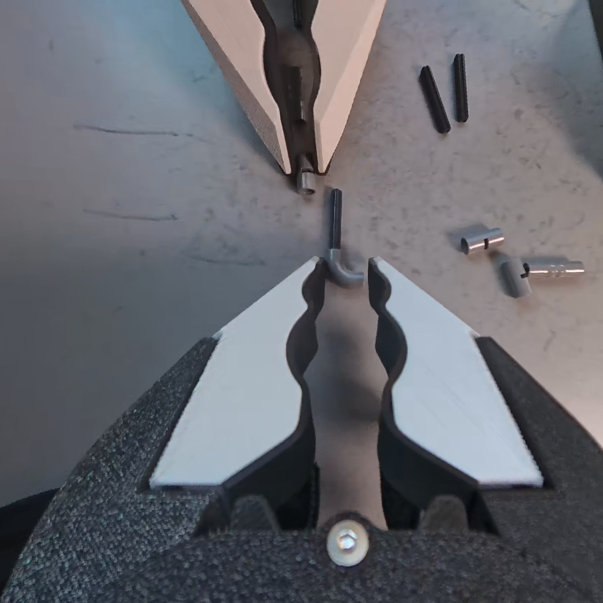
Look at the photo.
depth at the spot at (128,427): 77 millimeters
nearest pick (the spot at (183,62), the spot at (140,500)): The spot at (140,500)
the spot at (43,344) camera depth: 164 millimeters
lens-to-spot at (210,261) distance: 163 millimeters
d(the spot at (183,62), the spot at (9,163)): 83 millimeters
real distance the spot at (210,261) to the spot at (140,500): 110 millimeters
